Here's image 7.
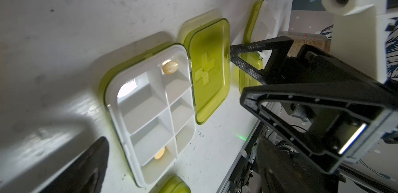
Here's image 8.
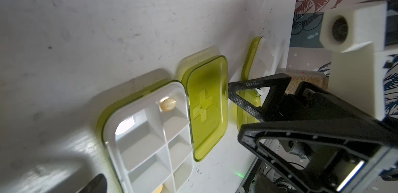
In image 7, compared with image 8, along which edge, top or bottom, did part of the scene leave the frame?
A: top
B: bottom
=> A: top
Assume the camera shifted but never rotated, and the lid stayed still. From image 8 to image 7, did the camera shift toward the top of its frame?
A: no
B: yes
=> A: no
